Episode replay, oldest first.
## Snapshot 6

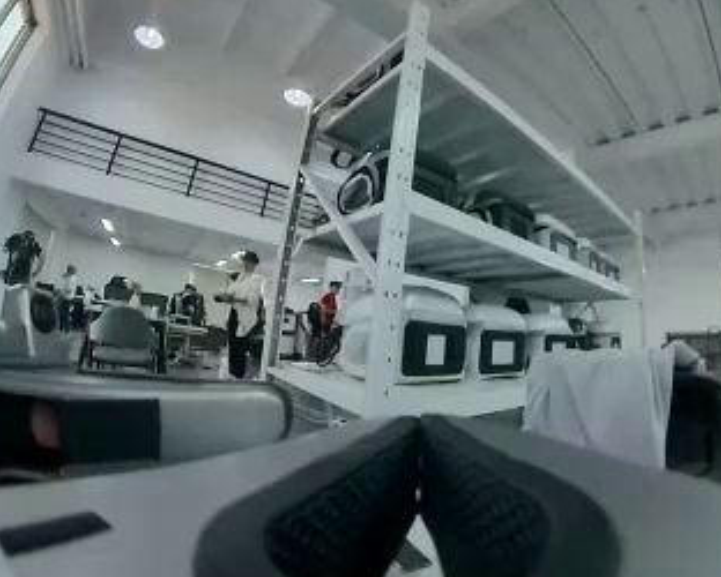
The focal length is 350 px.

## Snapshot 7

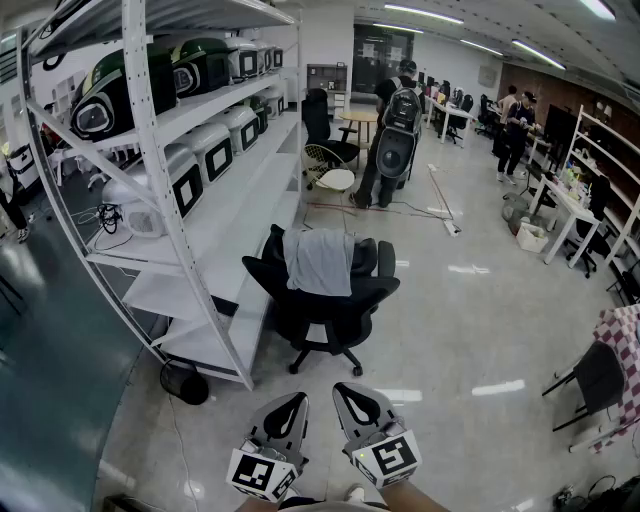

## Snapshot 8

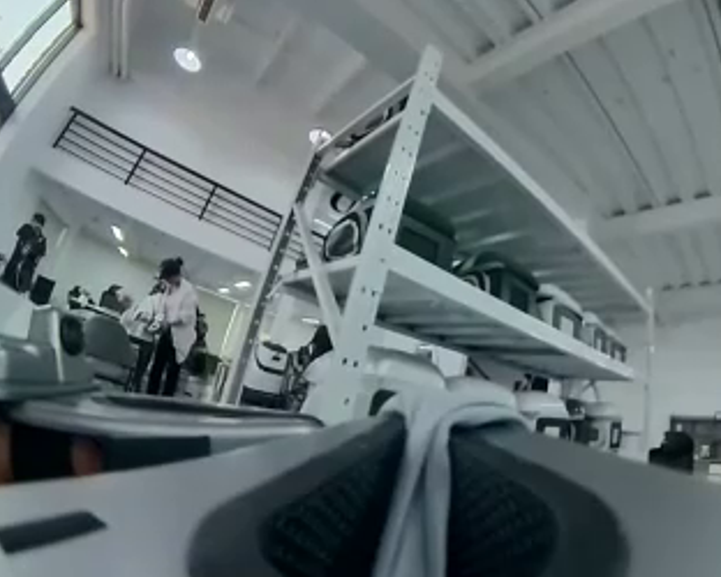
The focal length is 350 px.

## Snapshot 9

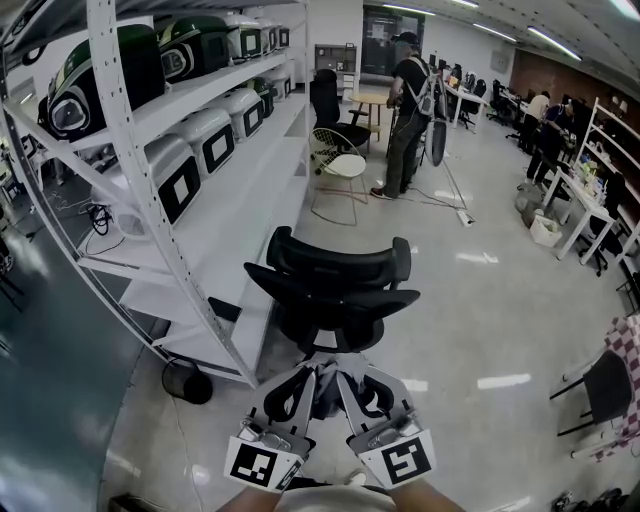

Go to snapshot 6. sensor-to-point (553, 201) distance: 60.4 inches
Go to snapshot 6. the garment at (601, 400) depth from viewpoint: 12.5 inches
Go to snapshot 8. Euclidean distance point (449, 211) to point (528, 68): 35.3 inches
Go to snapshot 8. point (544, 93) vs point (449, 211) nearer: Point (449, 211)
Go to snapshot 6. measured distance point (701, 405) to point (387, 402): 19.5 inches
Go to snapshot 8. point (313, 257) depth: 33.2 inches
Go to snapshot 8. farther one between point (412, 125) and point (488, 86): Point (488, 86)
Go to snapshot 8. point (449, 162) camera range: 37.1 inches
